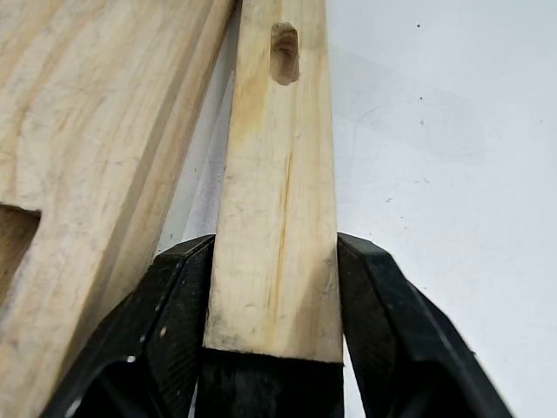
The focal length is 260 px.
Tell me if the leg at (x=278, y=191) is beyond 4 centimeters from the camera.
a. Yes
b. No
a.
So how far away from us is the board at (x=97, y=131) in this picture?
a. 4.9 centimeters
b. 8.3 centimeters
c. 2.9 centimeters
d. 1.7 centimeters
b.
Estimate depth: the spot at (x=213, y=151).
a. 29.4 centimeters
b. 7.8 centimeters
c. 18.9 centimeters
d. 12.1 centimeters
d.
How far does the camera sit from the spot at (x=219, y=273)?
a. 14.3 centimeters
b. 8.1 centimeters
b.
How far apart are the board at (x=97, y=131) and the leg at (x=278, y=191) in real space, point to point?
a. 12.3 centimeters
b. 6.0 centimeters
b.
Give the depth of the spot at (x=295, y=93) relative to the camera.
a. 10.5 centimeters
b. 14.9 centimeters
a.
